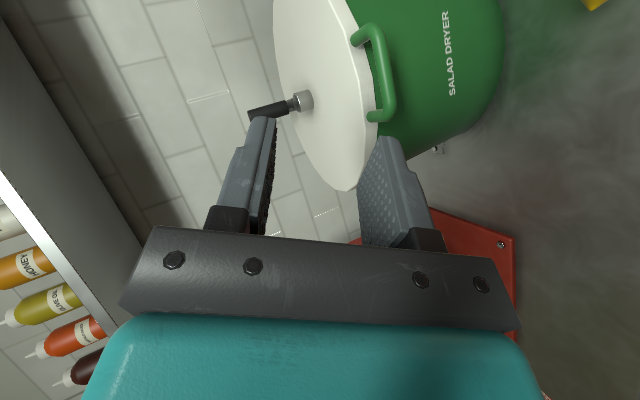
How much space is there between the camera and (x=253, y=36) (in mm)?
622

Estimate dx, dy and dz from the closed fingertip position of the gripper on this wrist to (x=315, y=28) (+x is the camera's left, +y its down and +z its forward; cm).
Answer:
(0.6, -16.7, 15.4)

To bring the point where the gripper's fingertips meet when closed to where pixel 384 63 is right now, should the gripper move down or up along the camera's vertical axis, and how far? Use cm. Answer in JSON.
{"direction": "up", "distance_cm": 9.0}

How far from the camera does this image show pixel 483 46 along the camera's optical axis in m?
0.303

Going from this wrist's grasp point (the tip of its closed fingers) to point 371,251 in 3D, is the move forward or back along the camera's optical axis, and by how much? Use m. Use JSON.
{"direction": "back", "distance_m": 0.059}

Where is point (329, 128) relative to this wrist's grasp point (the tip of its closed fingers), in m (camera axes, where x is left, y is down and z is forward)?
(-0.012, -0.077, 0.224)

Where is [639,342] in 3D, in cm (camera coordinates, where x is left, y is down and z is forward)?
(-37.8, 16.9, 30.5)

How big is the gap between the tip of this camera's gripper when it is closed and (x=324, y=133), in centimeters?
26.0

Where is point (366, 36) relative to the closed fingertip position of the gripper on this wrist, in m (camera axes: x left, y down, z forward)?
(-0.038, -0.115, 0.085)

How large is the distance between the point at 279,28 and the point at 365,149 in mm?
250

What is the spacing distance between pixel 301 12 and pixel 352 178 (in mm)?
205

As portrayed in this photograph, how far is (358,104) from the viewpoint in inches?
10.28

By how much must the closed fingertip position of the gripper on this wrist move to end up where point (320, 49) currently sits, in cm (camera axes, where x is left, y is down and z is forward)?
(0.0, -14.9, 16.2)

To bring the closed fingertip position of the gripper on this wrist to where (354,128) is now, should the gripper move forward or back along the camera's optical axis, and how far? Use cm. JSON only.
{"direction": "forward", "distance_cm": 15.8}

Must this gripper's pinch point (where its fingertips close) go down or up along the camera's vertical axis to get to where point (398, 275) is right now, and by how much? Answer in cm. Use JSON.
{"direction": "down", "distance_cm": 4.1}

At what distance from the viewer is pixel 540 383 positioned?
0.469m

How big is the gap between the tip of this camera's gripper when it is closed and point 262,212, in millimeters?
52

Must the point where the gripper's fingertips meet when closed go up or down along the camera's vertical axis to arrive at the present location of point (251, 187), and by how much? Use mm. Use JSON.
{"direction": "down", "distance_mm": 17}

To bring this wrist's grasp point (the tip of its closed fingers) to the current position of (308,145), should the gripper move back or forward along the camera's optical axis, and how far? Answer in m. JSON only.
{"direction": "forward", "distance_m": 0.346}

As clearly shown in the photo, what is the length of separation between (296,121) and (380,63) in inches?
11.61
